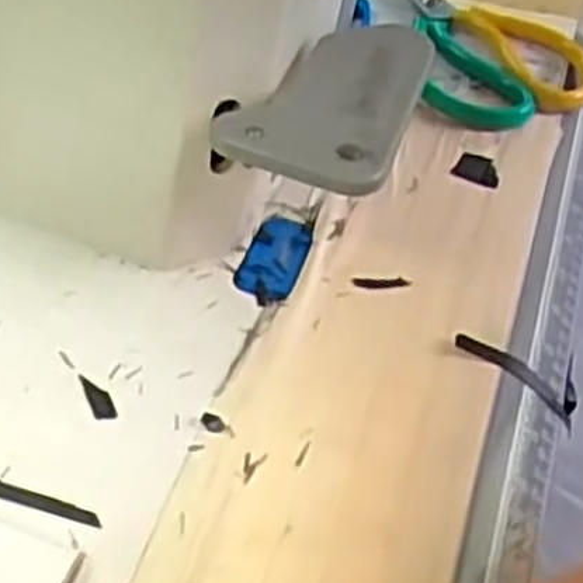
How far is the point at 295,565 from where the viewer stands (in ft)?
1.28

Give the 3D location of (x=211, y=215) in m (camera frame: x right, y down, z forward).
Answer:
(-0.035, -0.033, 0.470)

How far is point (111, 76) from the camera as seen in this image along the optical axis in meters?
0.41

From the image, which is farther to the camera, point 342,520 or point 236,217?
point 236,217

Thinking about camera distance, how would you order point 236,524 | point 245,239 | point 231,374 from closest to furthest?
point 236,524, point 231,374, point 245,239

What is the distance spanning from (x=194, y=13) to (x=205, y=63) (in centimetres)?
2.2

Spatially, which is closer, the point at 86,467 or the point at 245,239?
the point at 86,467

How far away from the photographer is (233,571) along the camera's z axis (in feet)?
1.27

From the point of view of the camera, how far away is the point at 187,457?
0.42 meters

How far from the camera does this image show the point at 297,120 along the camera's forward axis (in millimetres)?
419

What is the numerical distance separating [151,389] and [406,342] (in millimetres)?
111

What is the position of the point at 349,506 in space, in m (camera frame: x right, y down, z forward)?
(0.021, 0.080, 0.411)

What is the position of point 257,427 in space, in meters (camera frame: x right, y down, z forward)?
(-0.013, 0.053, 0.428)

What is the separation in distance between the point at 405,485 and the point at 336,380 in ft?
0.18

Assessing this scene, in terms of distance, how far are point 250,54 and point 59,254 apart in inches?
4.89

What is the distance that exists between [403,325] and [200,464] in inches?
4.47

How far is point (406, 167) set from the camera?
1.772ft

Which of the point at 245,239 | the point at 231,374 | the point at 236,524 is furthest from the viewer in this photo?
the point at 245,239

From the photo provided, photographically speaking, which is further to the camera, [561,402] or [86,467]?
[561,402]

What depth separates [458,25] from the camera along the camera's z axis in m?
0.62

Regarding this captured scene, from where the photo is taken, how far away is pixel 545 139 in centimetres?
56.9

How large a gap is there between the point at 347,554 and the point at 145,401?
100 millimetres

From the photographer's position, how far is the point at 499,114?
56.6cm
